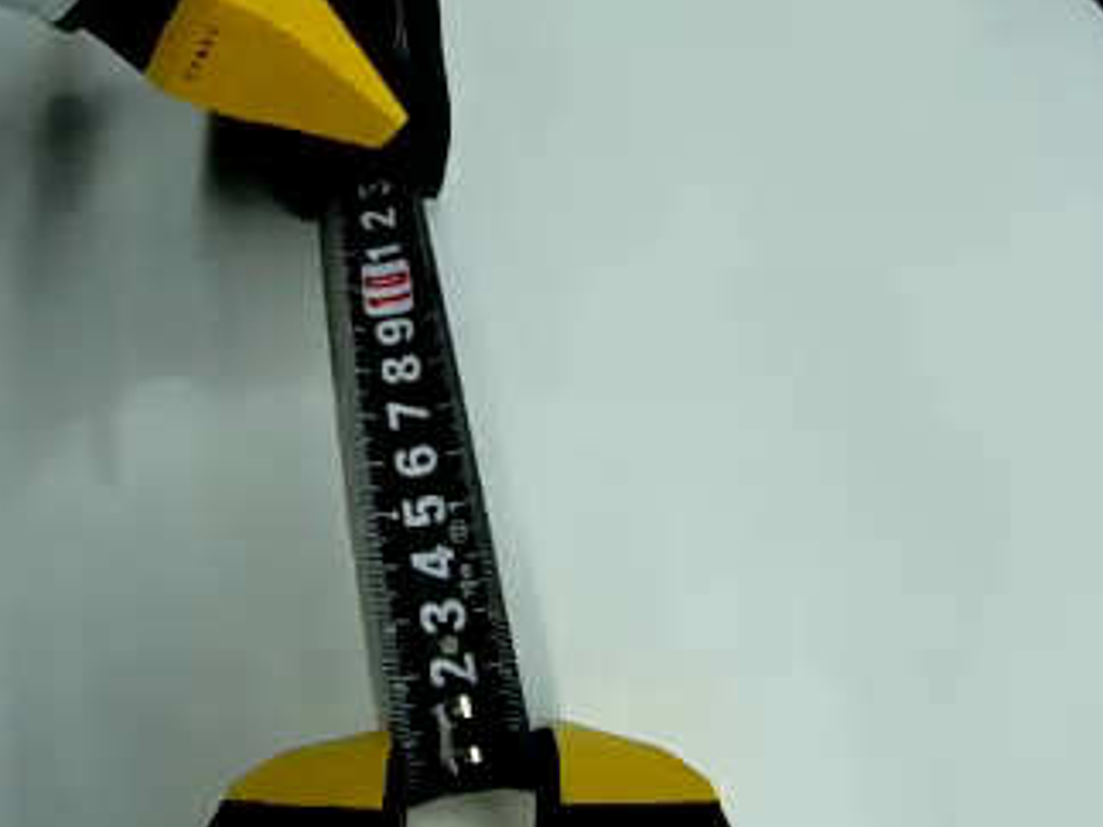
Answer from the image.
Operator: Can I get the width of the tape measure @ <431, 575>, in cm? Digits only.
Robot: 2.3
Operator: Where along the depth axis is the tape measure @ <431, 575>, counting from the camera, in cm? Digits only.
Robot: 11.8
